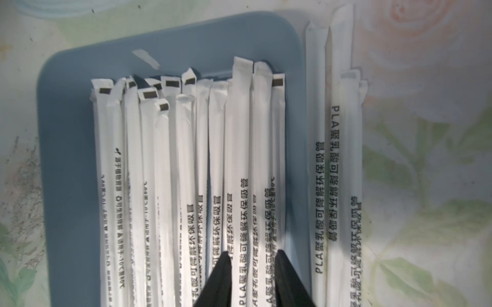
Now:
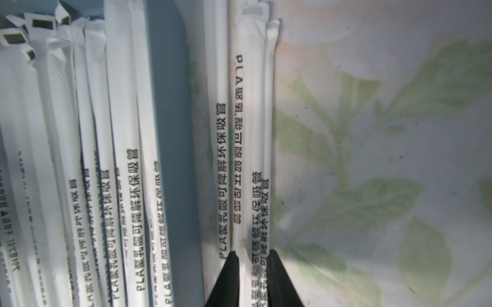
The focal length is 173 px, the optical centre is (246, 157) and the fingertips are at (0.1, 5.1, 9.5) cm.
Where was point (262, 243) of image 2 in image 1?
[358, 258]
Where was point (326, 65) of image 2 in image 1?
[404, 112]
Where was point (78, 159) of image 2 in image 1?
[194, 188]
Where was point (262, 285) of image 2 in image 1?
[357, 297]
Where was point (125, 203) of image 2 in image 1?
[235, 224]
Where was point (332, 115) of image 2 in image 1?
[411, 150]
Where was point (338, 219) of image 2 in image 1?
[422, 235]
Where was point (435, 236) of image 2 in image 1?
out of view
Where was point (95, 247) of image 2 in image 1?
[201, 264]
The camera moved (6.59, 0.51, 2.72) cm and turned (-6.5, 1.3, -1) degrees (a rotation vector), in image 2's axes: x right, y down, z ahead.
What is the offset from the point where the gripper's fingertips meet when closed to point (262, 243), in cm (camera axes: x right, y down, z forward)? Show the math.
In image 1: (358, 258)
Lens distortion: small
Without the rotation = (358, 258) rotated by (6.5, -1.3, 1) degrees = (345, 234)
Parallax in x = 345 - 262 = 83 px
Pixels from centre = 345 - 246 = 99 px
Depth = (focal length * move right - pixels from centre * move ahead) / parallax = (173 * 6.59 - 99 * 2.72) / 83 = (1140.07 - 269.28) / 83 = 870.79 / 83 = 10.5 cm
Right of the camera: about 1.0 cm
Down from the camera: about 4.9 cm
From the fingertips = (right, down, depth) - fingertips = (1.0, 4.9, 10.5) - (0.1, 5.1, 9.5) = (0.9, -0.2, 1.0) cm
If I closed now, would that point be between the fingertips? maybe
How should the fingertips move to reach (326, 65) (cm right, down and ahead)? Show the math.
In image 1: (404, 112)
Lens distortion: small
Without the rotation = (404, 112) rotated by (6.5, -1.3, 1) degrees = (403, 94)
Parallax in x = 403 - 326 = 77 px
Pixels from centre = 403 - 246 = 157 px
Depth = (focal length * move right - pixels from centre * move ahead) / parallax = (173 * 6.59 - 157 * 2.72) / 77 = (1140.07 - 427.04) / 77 = 713.03 / 77 = 9.3 cm
Right of the camera: about 4.3 cm
Down from the camera: about -4.6 cm
From the fingertips = (right, down, depth) - fingertips = (4.3, -4.6, 9.3) - (0.1, 5.1, 9.5) = (4.2, -9.7, -0.2) cm
If I closed now, would that point be between the fingertips? no
